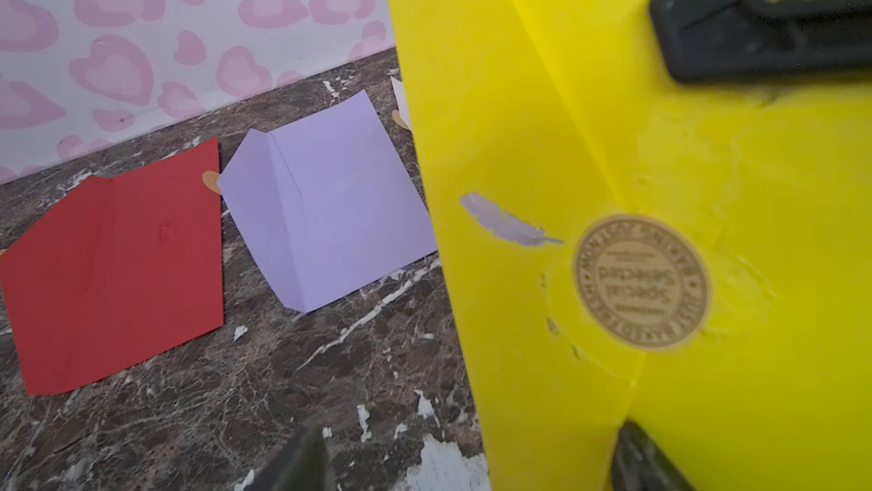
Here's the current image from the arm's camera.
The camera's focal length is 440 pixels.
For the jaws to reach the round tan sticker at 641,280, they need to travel 0.033 meters right, 0.037 meters up and 0.005 meters forward.
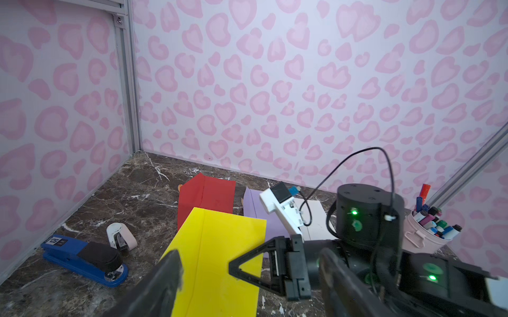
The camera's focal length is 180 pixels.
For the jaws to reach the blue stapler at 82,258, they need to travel 0.271 meters left, 0.181 meters down and 0.128 meters forward.
